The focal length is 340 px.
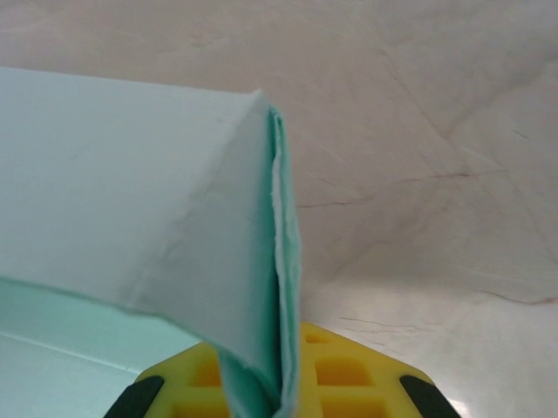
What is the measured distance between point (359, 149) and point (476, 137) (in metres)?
0.043

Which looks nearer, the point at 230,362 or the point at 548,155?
the point at 230,362

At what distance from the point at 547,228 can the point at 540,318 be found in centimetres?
3.3

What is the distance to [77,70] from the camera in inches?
6.93

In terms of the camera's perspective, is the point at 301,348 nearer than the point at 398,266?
Yes

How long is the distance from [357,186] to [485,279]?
60 mm

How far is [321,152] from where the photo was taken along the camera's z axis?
0.144 meters

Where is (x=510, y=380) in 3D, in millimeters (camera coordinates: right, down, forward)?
(88, 64, 127)

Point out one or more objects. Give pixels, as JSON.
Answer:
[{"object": "paper box", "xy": [132, 192]}]

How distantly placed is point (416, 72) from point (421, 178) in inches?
1.64

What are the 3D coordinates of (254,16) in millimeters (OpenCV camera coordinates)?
(-9, -86, 150)

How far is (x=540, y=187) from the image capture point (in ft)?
0.405

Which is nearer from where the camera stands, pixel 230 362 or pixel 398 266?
pixel 230 362

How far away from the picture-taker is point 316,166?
145 millimetres

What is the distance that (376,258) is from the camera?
0.457 feet

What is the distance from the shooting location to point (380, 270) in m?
0.139

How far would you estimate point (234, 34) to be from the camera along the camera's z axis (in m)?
0.153

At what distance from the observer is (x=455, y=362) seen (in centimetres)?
13.2
